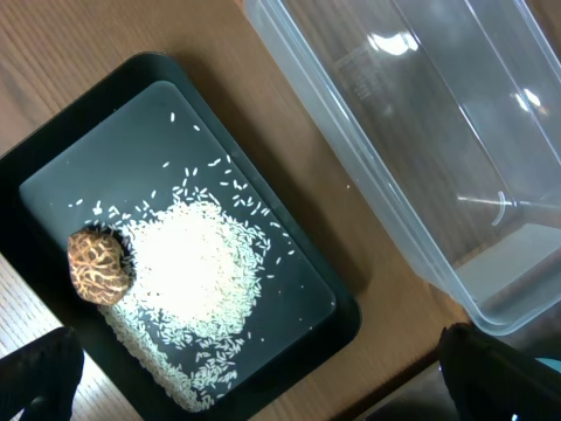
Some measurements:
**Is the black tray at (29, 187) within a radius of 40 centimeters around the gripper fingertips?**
Yes

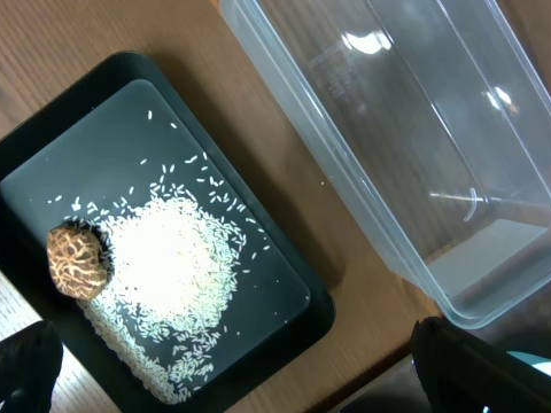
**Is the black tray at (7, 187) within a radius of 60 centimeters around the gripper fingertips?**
Yes

